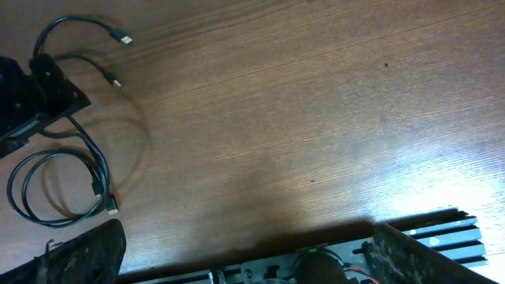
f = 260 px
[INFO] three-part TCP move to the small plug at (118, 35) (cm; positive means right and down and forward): -20.4, -5.8, +34.8
